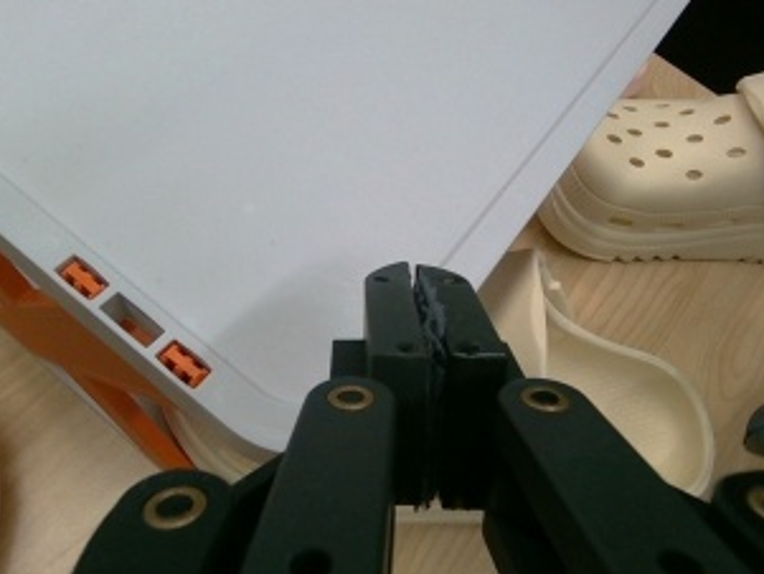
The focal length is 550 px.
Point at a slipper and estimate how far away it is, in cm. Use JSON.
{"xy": [714, 179], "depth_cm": 32.0}
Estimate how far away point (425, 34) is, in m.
0.18
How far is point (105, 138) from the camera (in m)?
0.14
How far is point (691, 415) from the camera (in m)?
0.28
